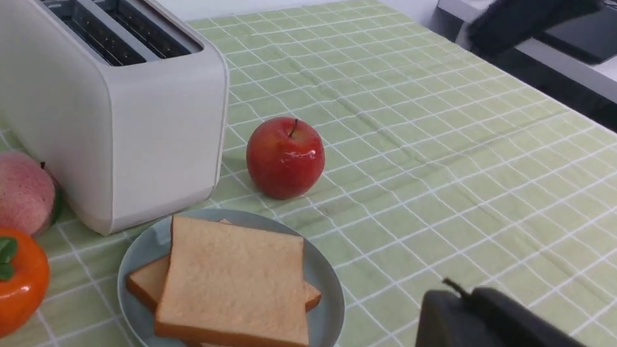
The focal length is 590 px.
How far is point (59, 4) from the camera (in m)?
0.528
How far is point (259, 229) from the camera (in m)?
0.546
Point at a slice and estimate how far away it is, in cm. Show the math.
Pixel: (233, 293)
Edges: (167, 275), (304, 299)
Size in pixels = √((304 − 167)² + (299 − 275)²) = 139 px
Actual size ≈ 10.8 cm
Distance from the camera = focal length × actual size ÷ size in pixels = 590 × 10.8 ÷ 139 = 45.8 cm
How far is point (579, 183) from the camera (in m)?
0.729
